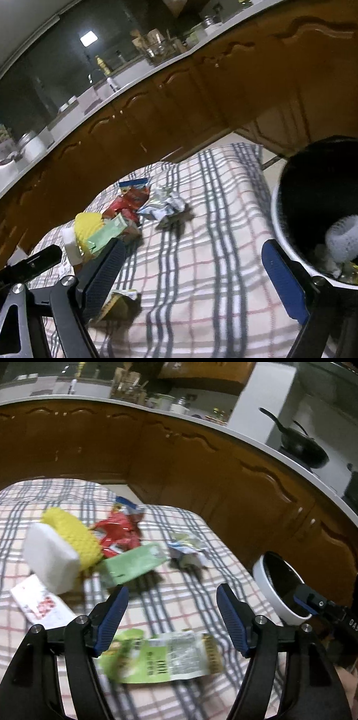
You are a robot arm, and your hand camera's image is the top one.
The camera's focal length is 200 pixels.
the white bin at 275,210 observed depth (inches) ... 6.9
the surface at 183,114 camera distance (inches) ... 58.0
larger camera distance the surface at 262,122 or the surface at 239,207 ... surface at 262,122
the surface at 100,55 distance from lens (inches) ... 66.0
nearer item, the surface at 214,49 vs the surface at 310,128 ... surface at 310,128
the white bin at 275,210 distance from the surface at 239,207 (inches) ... 2.6
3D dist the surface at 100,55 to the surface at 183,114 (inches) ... 47.7
